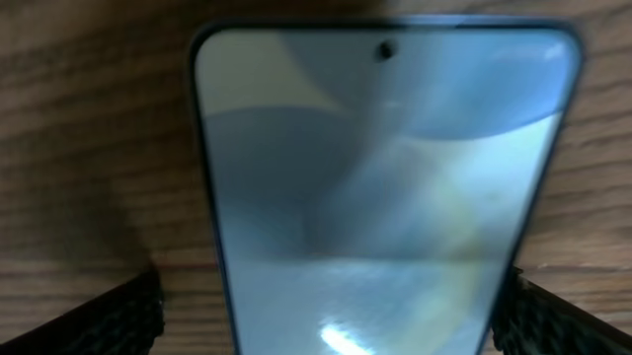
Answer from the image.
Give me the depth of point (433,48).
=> around 2.6 inches
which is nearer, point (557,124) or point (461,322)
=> point (557,124)
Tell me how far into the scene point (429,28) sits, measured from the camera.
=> around 2.5 inches
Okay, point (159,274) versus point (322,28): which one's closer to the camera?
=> point (322,28)
